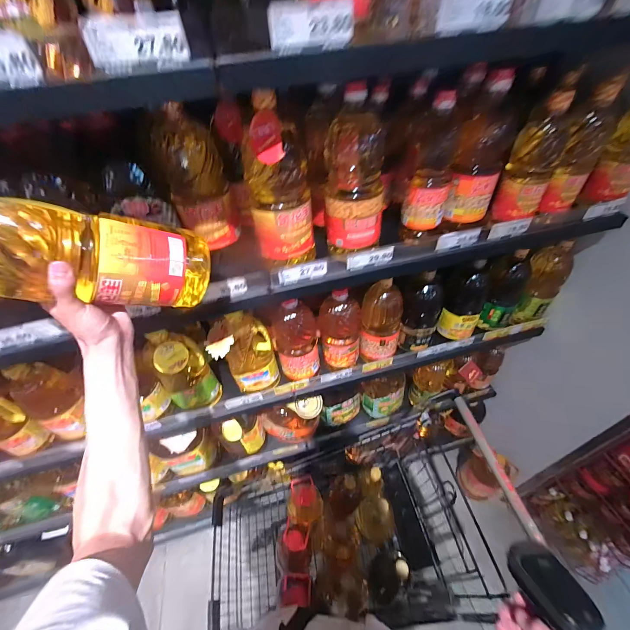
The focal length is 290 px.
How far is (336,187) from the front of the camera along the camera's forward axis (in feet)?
1.697

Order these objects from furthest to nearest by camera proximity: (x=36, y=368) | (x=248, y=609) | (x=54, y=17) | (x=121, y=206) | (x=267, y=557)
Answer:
(x=267, y=557)
(x=248, y=609)
(x=36, y=368)
(x=121, y=206)
(x=54, y=17)

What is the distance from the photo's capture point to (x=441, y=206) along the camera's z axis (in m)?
0.556

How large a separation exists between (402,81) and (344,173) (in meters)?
0.271

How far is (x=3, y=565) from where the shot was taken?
0.993 metres

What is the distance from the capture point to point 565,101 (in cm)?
47.0

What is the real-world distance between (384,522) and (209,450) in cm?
59.5

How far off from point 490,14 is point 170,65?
0.369 meters

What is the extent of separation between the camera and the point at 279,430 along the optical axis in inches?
39.19

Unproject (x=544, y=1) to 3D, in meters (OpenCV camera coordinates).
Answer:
(0.275, -0.376, 0.353)

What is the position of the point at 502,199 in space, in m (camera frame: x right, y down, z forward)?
(0.372, -0.230, 0.583)

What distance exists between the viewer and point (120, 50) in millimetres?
292

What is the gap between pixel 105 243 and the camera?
32.0cm

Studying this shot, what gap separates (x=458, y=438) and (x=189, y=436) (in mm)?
1114

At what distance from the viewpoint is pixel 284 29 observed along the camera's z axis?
1.028 ft

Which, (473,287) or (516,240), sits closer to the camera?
(516,240)

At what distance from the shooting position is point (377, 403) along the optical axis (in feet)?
3.400

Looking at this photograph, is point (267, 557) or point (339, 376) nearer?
point (339, 376)

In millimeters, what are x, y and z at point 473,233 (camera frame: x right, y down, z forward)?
(313, -160, 579)

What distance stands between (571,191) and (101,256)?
806mm

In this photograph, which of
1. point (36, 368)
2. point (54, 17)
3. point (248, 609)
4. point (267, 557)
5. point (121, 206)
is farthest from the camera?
point (267, 557)

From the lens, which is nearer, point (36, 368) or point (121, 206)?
point (121, 206)

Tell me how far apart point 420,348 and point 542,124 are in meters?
0.541
